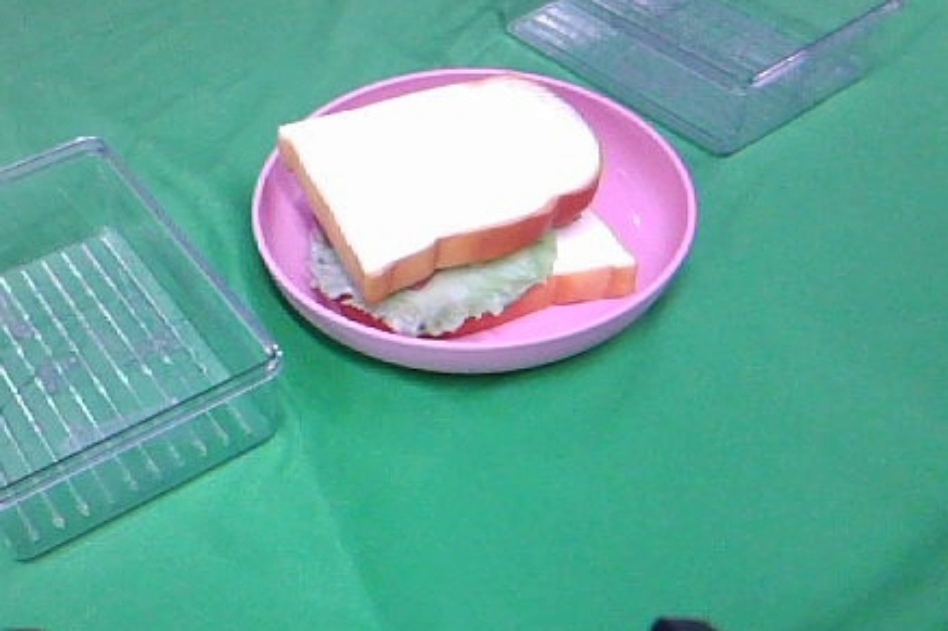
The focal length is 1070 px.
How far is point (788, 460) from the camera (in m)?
0.44
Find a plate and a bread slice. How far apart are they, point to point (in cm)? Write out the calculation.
Plate: pixel (647, 204), depth ≈ 52.6 cm
Bread slice: pixel (450, 174), depth ≈ 49.5 cm
Difference in the image plane ≈ 10.0 cm
Depth difference = 52.6 − 49.5 = 3.1 cm
Straight-line distance = √(difference in the image plane² + depth difference²) = √(10.0² + 3.1²) = 10.5 cm
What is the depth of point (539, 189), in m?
0.49
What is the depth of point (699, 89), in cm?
56.4
